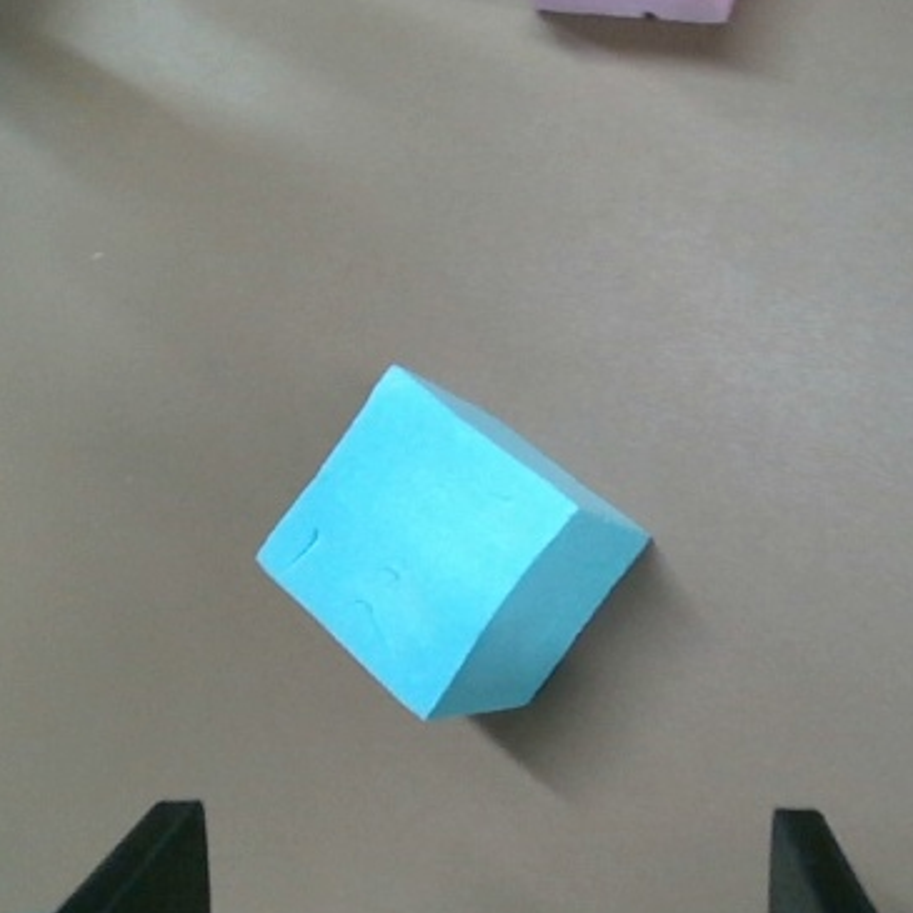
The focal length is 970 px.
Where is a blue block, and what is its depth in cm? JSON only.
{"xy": [451, 559], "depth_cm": 22.0}
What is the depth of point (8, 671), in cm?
34.1
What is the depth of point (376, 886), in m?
0.278
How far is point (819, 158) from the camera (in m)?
0.272
